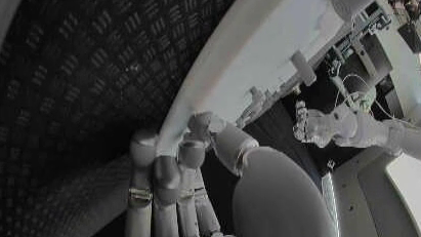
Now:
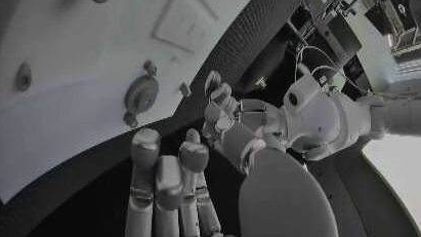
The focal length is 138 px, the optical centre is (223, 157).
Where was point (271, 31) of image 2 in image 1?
[320, 56]
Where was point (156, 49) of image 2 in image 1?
[272, 82]
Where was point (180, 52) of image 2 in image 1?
[277, 82]
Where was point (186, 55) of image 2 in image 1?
[278, 83]
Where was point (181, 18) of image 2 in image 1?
[292, 68]
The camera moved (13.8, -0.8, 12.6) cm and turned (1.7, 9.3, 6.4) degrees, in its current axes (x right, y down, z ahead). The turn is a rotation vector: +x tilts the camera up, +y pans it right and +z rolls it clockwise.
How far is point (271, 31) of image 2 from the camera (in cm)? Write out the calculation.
Match in image 1: (320, 56)
Lens distortion: too large to triangulate
Depth by eye ~ 45.5 cm
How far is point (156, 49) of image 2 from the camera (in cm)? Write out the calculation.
Match in image 1: (272, 82)
Lens distortion: too large to triangulate
Depth by eye ~ 15.4 cm
